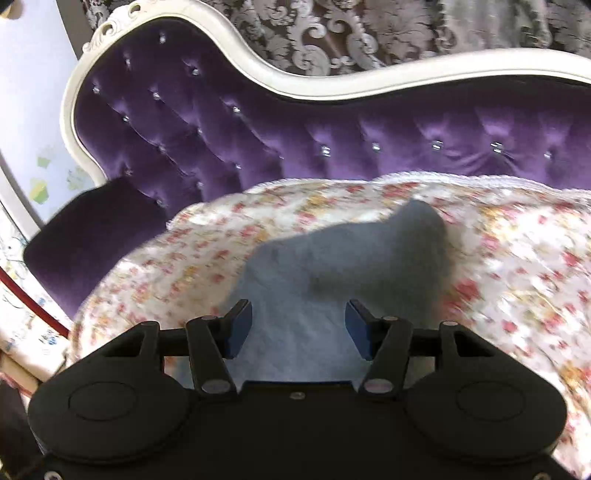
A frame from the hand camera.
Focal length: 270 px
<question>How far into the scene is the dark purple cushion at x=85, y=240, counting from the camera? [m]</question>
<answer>The camera is 0.454 metres from the dark purple cushion at x=85, y=240.</answer>
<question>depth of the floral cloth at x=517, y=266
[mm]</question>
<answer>Roughly 210 millimetres.</answer>
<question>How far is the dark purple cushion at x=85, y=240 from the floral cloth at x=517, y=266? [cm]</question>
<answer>71.1 centimetres</answer>
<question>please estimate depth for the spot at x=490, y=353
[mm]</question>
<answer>About 64 millimetres.</answer>
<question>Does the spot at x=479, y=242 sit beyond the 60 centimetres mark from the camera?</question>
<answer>No</answer>
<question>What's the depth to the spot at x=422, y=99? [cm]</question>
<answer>Somewhere near 31.9 centimetres.</answer>
